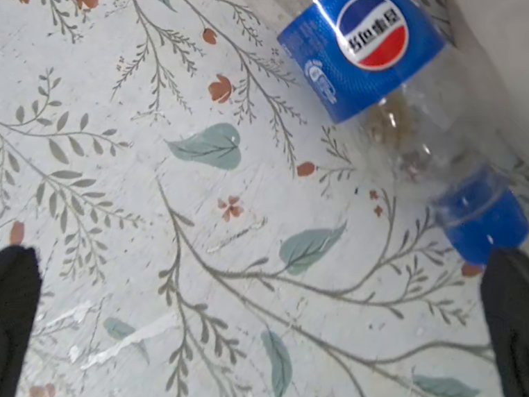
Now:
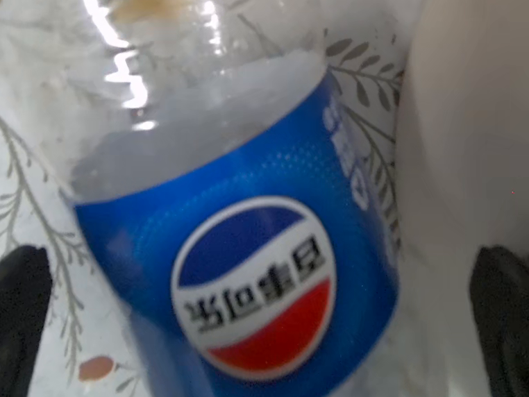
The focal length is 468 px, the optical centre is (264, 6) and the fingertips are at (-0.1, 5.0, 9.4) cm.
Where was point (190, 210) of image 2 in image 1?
[335, 4]
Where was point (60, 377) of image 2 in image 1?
[288, 175]
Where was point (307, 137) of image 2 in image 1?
out of view
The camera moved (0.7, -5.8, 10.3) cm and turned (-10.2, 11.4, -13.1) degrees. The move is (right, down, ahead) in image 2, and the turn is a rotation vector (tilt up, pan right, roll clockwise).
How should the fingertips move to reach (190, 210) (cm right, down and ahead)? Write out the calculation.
In image 1: (335, 4)
Lens distortion: small
Without the rotation = (335, 4) rotated by (10.2, -11.4, 13.1) degrees = (250, -74)
Disparity in y = -74 - 210 = -284 px
Pixels from centre = -74 - 6 = -80 px
Depth = (focal length · move down - pixels from centre · move ahead) / disparity = (468 · (-5.8) - (-80) · 10.3) / (-284) = (-2714.4 - (-824)) / (-284) = -1890.4 / (-284) = 6.7 cm
Right of the camera ≈ -1.0 cm
Down from the camera ≈ 2.7 cm
Offset = (right, down, depth) - fingertips = (-1.0, 2.7, 6.7) - (-0.1, 5.0, 9.4) = (-0.9, -2.3, -2.7) cm
Between the fingers? no
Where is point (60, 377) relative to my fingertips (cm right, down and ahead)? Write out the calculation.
In image 1: (288, 175)
Lens distortion: small
Without the rotation = (288, 175) rotated by (10.2, -11.4, 13.1) degrees = (167, 79)
Disparity in y = 79 - 377 = -298 px
Pixels from centre = 79 - 6 = 73 px
Depth = (focal length · move down - pixels from centre · move ahead) / disparity = (468 · (-5.8) - 73 · 10.3) / (-298) = (-2714.4 - 751.9) / (-298) = -3466.3 / (-298) = 11.6 cm
Right of the camera ≈ -5.0 cm
Down from the camera ≈ 8.7 cm
Offset = (right, down, depth) - fingertips = (-5.0, 8.7, 11.6) - (-0.1, 5.0, 9.4) = (-4.9, 3.7, 2.2) cm
Between the fingers? no
